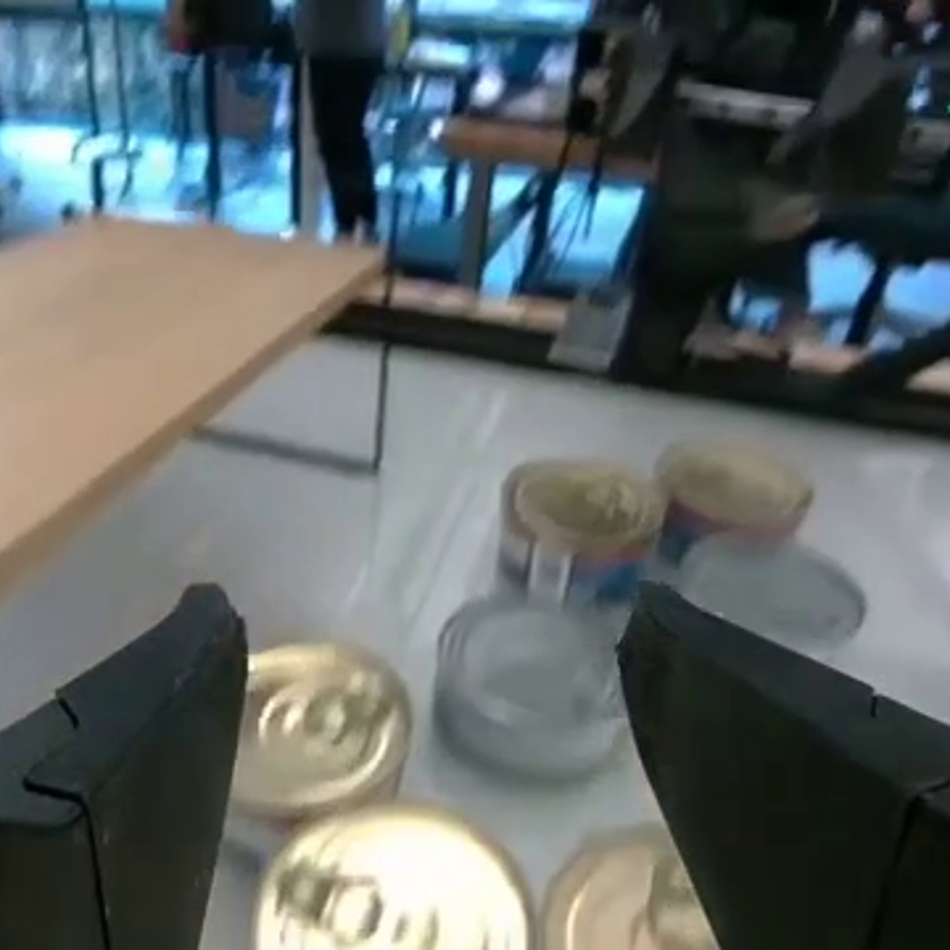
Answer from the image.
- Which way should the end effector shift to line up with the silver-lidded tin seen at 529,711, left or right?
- Right.
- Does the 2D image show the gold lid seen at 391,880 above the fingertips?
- No.
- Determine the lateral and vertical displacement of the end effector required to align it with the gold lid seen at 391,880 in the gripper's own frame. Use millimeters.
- Right 2 mm, then down 150 mm.
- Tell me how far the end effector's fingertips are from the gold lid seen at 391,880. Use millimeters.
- Roughly 186 mm.
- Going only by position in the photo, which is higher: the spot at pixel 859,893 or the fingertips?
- The fingertips.
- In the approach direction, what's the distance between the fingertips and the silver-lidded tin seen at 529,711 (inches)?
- Roughly 7.7 in.
